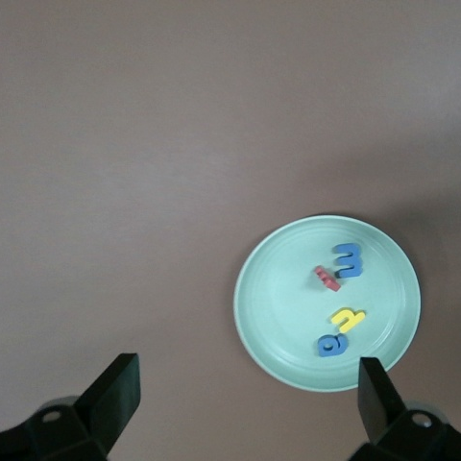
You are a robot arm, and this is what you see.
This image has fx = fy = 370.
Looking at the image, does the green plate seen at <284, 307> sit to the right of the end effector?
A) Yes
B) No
A

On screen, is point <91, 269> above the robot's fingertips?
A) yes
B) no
A

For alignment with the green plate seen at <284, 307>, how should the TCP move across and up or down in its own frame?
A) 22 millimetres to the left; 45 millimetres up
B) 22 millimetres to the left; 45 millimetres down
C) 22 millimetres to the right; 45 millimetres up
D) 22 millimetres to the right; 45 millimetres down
D

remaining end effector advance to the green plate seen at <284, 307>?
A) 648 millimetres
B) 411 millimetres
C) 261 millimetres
C

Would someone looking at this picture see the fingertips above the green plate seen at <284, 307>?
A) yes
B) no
B

